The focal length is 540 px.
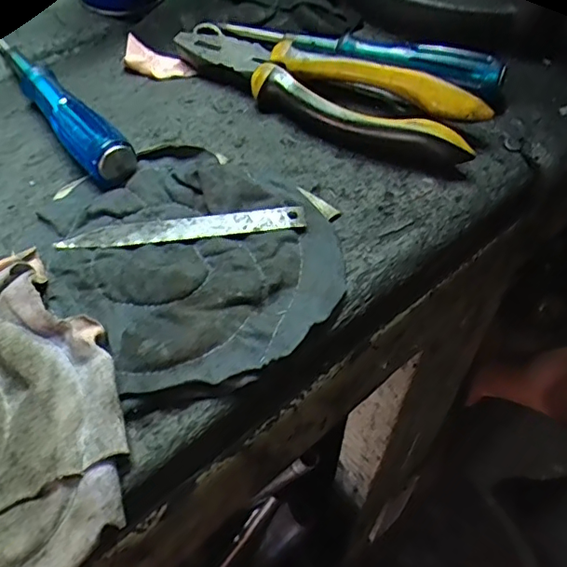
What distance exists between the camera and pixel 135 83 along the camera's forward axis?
0.36m

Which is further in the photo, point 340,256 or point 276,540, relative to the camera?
point 276,540

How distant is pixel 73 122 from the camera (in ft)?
0.99

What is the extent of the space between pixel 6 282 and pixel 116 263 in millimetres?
48

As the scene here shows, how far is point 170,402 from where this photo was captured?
0.22m

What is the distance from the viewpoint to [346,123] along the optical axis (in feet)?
1.01

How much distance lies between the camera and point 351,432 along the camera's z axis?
511 millimetres

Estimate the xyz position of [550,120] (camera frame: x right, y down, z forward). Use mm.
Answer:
(162, -99, 328)

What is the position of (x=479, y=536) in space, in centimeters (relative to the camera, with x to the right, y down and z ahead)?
(36.1, 46.5, 99.8)

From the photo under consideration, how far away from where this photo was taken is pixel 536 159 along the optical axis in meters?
0.31

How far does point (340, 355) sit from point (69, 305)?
0.419ft

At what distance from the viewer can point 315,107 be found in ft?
1.04

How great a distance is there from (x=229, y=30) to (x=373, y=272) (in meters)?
0.22

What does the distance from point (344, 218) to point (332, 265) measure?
34mm

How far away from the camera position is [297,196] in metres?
0.28

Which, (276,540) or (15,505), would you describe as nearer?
(15,505)

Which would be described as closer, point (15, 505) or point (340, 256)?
point (15, 505)

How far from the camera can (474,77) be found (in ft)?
1.06

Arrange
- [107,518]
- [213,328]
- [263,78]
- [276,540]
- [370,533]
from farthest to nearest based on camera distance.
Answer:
[370,533] > [276,540] > [263,78] > [213,328] > [107,518]

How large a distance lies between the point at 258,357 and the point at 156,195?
4.44 inches

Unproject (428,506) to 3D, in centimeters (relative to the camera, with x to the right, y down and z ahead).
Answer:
(27.1, 41.5, 101.4)

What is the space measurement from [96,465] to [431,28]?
0.33m

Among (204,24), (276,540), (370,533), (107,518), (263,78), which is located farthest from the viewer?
(370,533)
